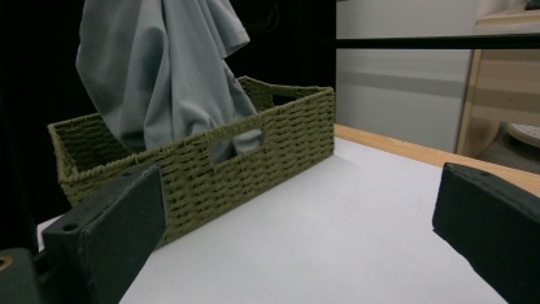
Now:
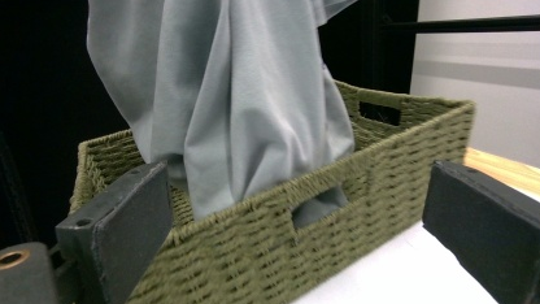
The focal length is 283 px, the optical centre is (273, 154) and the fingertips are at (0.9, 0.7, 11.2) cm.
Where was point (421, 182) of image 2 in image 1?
[302, 140]
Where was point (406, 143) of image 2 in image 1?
[286, 112]
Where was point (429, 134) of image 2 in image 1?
[301, 107]
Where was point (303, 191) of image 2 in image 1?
[216, 137]
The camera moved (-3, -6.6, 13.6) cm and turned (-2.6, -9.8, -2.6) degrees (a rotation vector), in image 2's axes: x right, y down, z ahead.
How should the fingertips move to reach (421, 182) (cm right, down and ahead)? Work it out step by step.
Match in image 1: (302, 140)
Lens distortion: small
Without the rotation = (302, 140) rotated by (2.6, 9.8, 2.6) degrees = (353, 129)
Disparity in x = 353 - 421 = -68 px
Pixels from centre = 353 - 273 = 80 px
Depth = (focal length * move right - pixels from centre * move ahead) / disparity = (283 * (-3) - 80 * 13.6) / (-68) = (-849 - 1088) / (-68) = -1937 / (-68) = 28.5 cm
Right of the camera = (x - centre x) * depth / focal length = (421 - 273) * 28.5 / 283 = 14.9 cm
Down from the camera = (y - centre y) * depth / focal length = (182 - 154) * 28.5 / 283 = 2.8 cm
From the fingertips = (right, down, depth) - fingertips = (14.9, 2.8, 28.5) - (0.9, 0.7, 11.2) = (14.0, 2.1, 17.3) cm
Between the fingers? no
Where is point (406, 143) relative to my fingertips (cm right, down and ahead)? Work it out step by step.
Match in image 1: (286, 112)
Lens distortion: small
Without the rotation = (286, 112) rotated by (2.6, 9.8, 2.6) degrees = (338, 99)
Disparity in x = 338 - 406 = -68 px
Pixels from centre = 338 - 273 = 65 px
Depth = (focal length * move right - pixels from centre * move ahead) / disparity = (283 * (-3) - 65 * 13.6) / (-68) = (-849 - 884) / (-68) = -1733 / (-68) = 25.5 cm
Right of the camera ~ 12.1 cm
Down from the camera ~ -1.0 cm
From the fingertips = (right, down, depth) - fingertips = (12.1, -1.0, 25.5) - (0.9, 0.7, 11.2) = (11.2, -1.7, 14.3) cm
Between the fingers? no
